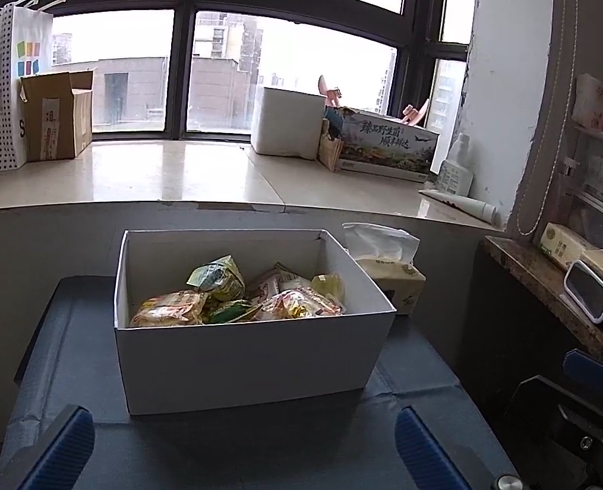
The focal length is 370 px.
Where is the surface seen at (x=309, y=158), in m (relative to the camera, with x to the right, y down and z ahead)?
(0.026, -0.233, 0.972)

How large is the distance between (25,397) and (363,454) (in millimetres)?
387

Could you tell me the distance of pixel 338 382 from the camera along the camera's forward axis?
1.332ft

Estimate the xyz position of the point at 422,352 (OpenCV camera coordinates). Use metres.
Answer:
(0.189, 0.157, 0.522)

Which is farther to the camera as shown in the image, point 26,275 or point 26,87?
point 26,87

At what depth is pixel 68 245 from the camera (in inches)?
19.73

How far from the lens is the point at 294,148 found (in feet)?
3.10

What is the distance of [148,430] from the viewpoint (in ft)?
1.02

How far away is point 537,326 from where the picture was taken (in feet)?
3.38

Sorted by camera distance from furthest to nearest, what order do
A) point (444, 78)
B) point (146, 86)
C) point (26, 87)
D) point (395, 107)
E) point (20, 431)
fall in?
point (395, 107) > point (444, 78) > point (146, 86) > point (26, 87) > point (20, 431)

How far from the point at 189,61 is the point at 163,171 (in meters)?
0.46

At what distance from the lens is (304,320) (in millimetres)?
340

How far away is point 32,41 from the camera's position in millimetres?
615

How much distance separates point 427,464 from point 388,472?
0.30m

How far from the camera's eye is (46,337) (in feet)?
1.27

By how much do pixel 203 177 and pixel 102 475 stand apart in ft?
1.78

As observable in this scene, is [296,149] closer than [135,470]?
No

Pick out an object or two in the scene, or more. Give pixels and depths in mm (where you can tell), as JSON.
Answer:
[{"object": "dotted paper bag", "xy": [8, 87], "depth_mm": 540}, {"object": "printed carton", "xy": [384, 143], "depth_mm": 934}, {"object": "wide dark-framed window", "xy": [189, 9]}, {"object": "white open-topped box", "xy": [248, 365], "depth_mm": 342}]
